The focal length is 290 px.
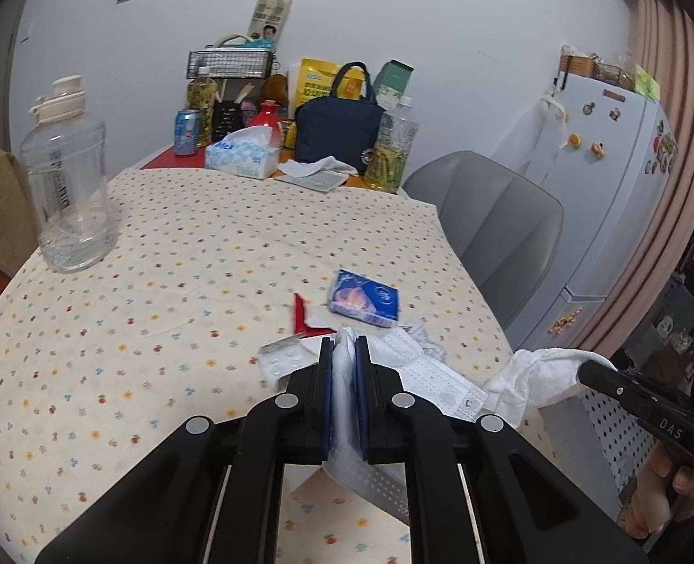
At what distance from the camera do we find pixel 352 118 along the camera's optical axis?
60.7 centimetres

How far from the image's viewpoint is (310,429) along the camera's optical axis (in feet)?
0.23

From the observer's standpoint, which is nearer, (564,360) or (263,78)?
(564,360)

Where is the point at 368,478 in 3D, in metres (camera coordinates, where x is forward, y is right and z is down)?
(0.075, 0.007, 0.062)

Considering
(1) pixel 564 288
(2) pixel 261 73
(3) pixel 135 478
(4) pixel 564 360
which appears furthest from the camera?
(1) pixel 564 288

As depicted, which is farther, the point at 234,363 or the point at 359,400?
the point at 234,363

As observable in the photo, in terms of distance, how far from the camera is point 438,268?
437 millimetres

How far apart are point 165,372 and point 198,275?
128 mm

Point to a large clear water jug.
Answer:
(67, 184)

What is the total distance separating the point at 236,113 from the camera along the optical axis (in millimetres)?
698

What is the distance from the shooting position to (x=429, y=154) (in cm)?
103.2

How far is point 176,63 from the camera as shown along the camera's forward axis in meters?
0.65

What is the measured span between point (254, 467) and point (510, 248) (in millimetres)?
738

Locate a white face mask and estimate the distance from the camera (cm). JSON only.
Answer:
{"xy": [431, 378], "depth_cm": 13.7}

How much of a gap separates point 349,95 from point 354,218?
47.1 centimetres

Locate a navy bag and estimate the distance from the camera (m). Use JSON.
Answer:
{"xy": [337, 123], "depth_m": 0.610}

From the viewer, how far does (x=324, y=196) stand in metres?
0.54

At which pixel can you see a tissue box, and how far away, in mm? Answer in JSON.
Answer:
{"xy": [243, 158], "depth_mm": 500}

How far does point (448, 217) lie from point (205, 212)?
0.64 m

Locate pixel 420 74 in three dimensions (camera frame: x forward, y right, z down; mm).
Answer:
(819, 269, -741)

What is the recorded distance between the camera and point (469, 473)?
0.06m
